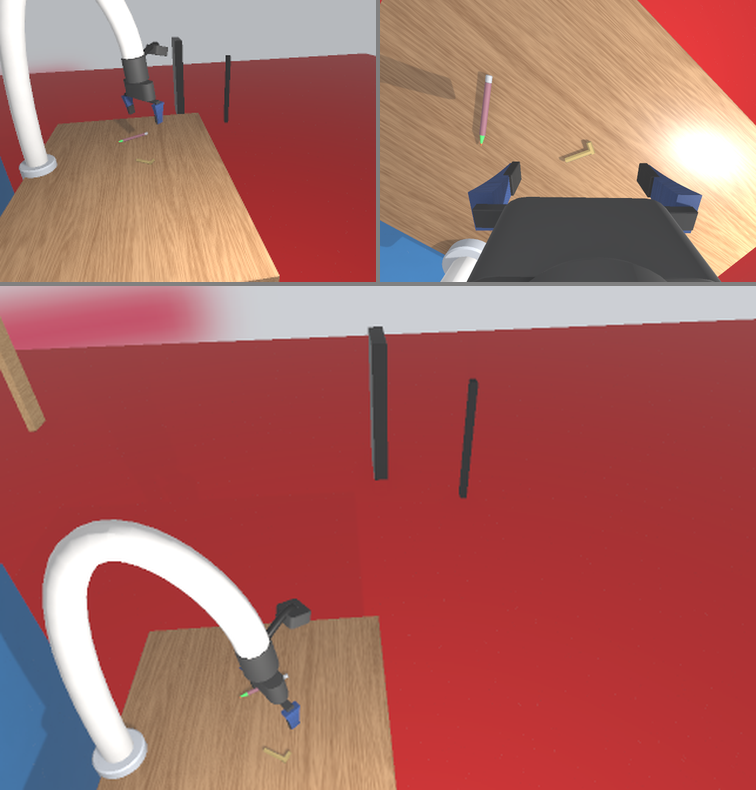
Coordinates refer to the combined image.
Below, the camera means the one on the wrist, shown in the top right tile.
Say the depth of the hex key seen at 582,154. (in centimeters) Roughly 27.6 cm
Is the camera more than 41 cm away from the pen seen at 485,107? No
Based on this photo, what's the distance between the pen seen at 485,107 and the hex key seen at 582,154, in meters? Roughly 0.159 m
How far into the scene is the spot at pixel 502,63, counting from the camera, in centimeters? Roughly 24.6 cm
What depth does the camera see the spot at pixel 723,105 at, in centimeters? Roughly 27.0 cm
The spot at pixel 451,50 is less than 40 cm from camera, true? Yes
